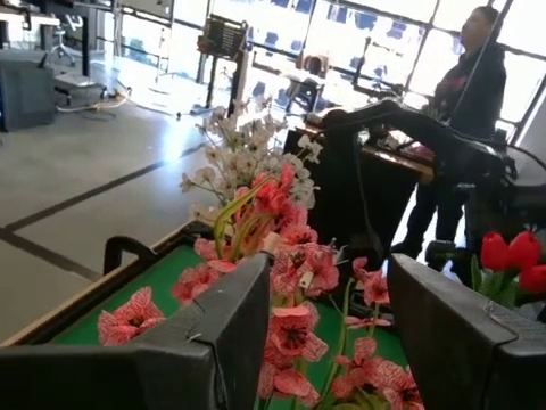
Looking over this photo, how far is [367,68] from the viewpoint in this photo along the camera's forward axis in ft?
11.49

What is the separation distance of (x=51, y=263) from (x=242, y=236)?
1991mm

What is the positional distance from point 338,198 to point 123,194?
7.533 ft

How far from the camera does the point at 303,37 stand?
4543 millimetres

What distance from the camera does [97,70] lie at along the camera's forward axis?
4862 millimetres

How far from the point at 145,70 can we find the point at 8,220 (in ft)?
11.98

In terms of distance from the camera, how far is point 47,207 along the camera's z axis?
90.67 inches

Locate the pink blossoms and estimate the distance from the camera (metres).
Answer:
(297, 273), 0.204 metres

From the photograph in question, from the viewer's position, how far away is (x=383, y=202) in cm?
189.6

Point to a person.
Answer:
(473, 91)

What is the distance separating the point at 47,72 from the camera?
3.24 meters

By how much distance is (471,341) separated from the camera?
6.1 centimetres

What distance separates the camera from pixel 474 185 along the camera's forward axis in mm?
585

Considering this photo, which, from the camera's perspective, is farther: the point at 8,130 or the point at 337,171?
the point at 8,130

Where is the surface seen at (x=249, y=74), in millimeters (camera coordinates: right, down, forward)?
(-273, -1569, 4470)

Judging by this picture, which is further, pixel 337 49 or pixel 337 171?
pixel 337 49

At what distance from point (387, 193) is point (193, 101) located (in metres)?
3.82

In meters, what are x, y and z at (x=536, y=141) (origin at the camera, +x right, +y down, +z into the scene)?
(3.369, -0.809, 4.478)

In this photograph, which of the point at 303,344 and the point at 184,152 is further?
the point at 184,152
